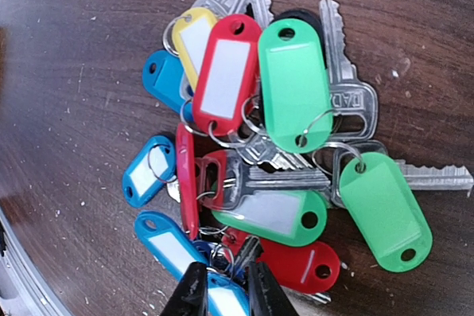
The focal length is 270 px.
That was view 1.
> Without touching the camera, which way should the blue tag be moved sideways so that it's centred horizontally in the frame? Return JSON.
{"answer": "right"}
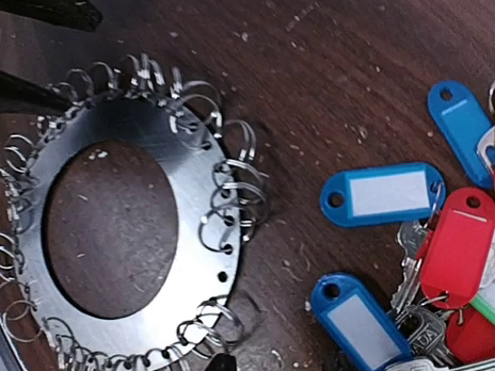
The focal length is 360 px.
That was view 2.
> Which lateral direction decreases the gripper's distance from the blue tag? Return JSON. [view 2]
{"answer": "right"}
